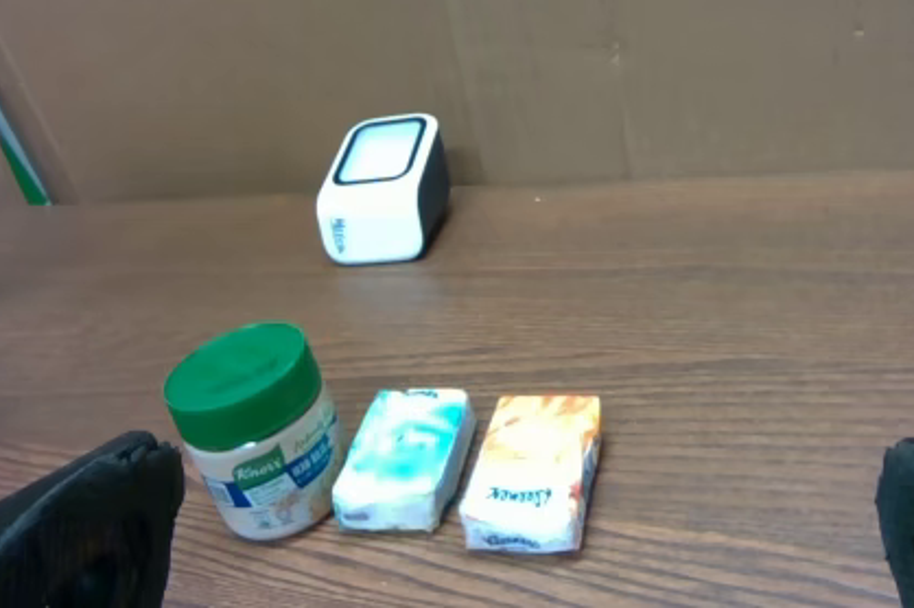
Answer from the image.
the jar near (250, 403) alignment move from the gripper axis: 128 millimeters left, 132 millimeters down
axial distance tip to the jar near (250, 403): 171 millimeters
